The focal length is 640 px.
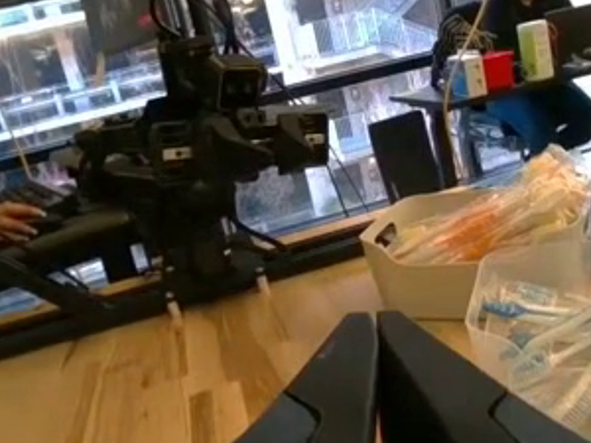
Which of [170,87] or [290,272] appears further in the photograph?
[290,272]

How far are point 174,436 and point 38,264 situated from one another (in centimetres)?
58.0

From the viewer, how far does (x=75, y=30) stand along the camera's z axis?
11.408ft

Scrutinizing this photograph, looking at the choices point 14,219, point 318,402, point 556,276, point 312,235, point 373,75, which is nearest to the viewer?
point 318,402

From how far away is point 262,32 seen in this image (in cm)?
363.6

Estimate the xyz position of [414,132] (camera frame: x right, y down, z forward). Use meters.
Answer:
(0.658, -0.487, 3.497)

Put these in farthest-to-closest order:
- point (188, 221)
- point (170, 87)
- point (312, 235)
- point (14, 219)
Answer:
point (14, 219) > point (312, 235) > point (188, 221) > point (170, 87)

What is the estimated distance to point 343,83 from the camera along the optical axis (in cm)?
373.3

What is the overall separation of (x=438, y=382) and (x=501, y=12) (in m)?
3.052

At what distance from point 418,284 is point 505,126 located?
9.107ft

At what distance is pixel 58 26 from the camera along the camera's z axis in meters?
3.457

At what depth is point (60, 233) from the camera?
1011mm

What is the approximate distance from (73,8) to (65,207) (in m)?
2.698

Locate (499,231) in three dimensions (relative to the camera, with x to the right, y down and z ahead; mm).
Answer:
(181, 9, 559)

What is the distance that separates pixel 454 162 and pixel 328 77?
1249 millimetres

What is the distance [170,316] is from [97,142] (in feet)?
0.852

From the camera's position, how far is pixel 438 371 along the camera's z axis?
3.14 inches

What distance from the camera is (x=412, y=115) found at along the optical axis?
3.466 m

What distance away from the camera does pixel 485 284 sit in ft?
1.501

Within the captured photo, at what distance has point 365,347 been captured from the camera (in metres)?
0.088

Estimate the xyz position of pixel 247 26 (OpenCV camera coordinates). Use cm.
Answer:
(-26.7, -109.7, 361.6)

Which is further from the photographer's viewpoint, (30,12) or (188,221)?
(30,12)

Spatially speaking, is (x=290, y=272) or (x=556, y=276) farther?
(x=290, y=272)
